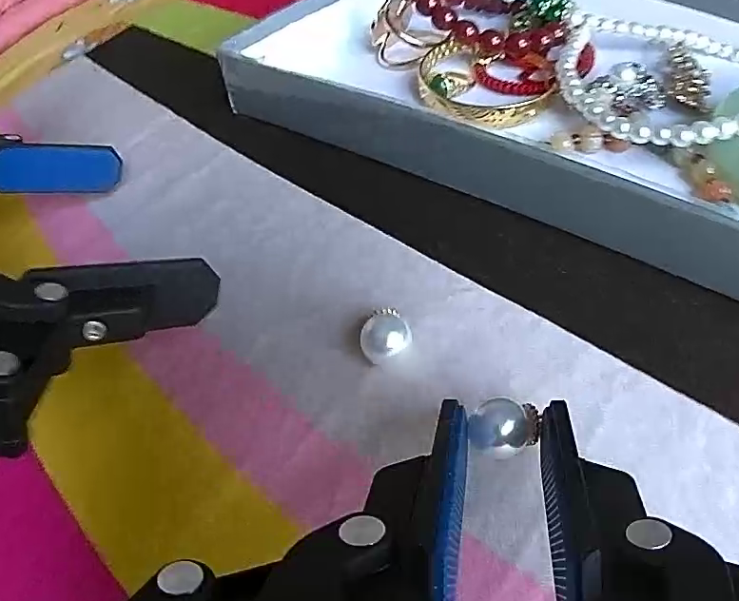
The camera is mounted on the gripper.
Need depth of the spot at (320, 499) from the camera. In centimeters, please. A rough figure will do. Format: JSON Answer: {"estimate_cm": 14}
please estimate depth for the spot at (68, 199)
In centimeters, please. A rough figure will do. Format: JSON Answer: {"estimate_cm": 24}
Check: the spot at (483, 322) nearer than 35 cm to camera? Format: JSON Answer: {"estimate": true}
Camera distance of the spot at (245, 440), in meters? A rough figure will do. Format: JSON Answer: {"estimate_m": 0.15}
